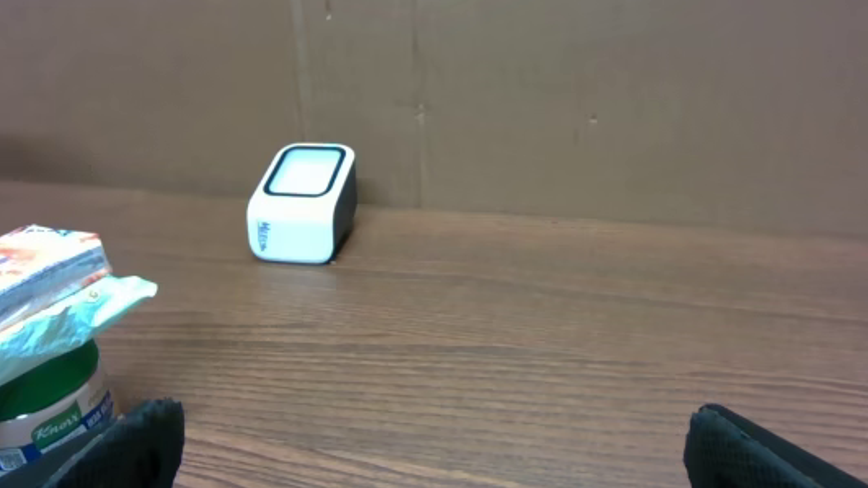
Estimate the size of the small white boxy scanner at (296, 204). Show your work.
True size ≈ 11.1 cm
Opposite edges: (248, 204), (356, 204)
Apparent size = 356 − 248 = 108 px
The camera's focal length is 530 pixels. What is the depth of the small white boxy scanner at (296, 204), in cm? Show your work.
Depth = focal length × true size / apparent size = 530 × 11.1 / 108 = 54.5 cm
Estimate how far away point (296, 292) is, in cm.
48.1
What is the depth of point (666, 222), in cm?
59.5
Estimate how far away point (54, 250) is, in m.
0.279
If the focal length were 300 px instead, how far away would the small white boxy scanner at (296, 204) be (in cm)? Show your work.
Depth = focal length × true size / apparent size = 300 × 11.1 / 108 = 30.8 cm
